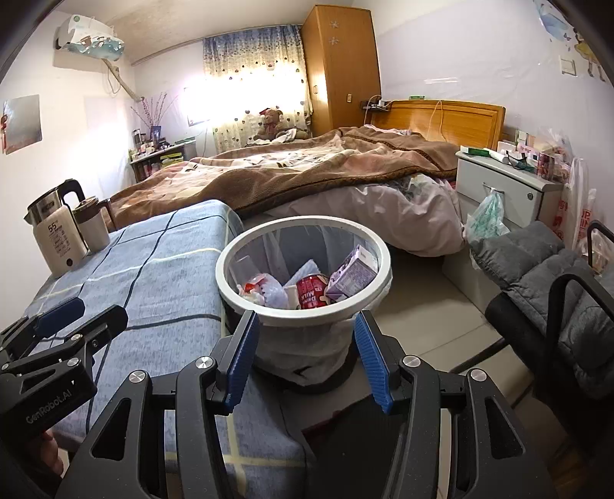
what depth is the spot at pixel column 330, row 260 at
Approximately 16.7 in
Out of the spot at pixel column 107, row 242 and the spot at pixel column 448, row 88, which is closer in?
The spot at pixel column 107, row 242
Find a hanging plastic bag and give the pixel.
column 487, row 219
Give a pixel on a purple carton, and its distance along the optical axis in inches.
column 353, row 275, 11.5 in
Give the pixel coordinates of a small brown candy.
No small brown candy visible
